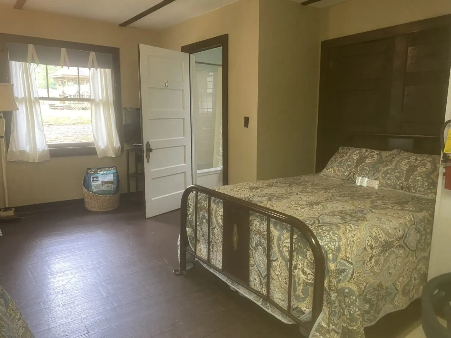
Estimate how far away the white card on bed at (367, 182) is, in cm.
286.1
